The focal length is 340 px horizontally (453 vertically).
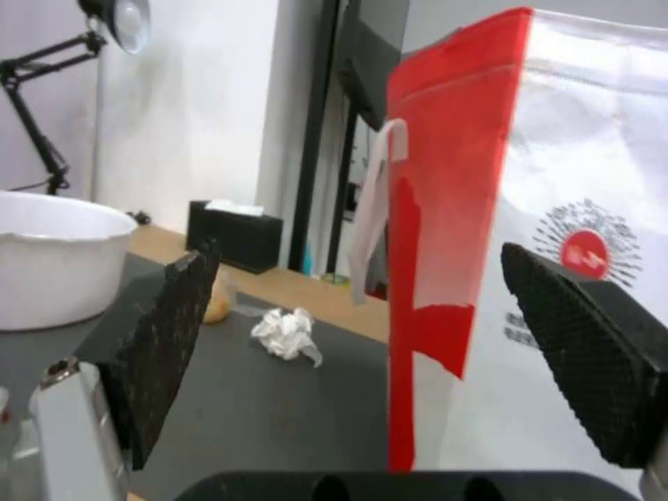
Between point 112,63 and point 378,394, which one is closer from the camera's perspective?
point 378,394

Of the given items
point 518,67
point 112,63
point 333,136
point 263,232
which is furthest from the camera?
point 333,136

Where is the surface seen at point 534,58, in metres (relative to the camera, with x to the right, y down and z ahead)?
(0.102, -0.074, 0.173)

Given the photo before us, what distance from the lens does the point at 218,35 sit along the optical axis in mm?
918

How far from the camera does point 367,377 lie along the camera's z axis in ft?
1.611

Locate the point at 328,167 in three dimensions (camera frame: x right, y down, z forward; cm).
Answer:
(-3.0, -26.4, 143.9)

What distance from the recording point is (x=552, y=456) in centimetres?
17.3

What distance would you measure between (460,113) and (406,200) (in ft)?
0.171

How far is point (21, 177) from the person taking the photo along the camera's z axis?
103.4cm

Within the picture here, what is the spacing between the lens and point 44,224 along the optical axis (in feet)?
1.753

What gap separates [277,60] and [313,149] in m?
0.207

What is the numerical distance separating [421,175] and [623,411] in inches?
5.95

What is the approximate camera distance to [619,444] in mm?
76

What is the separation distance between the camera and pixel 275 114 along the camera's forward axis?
967 millimetres

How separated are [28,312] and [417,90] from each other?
0.473 m

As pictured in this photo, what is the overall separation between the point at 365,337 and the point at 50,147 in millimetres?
868

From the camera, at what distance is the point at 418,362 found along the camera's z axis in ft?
0.693

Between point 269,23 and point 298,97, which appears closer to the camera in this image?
point 269,23

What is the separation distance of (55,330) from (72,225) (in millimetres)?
176

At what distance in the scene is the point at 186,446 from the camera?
320 millimetres

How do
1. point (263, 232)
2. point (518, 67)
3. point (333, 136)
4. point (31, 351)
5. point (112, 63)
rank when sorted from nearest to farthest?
point (518, 67), point (31, 351), point (263, 232), point (112, 63), point (333, 136)

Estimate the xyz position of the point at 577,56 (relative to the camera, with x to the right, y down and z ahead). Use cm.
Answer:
(12.0, -7.2, 16.7)
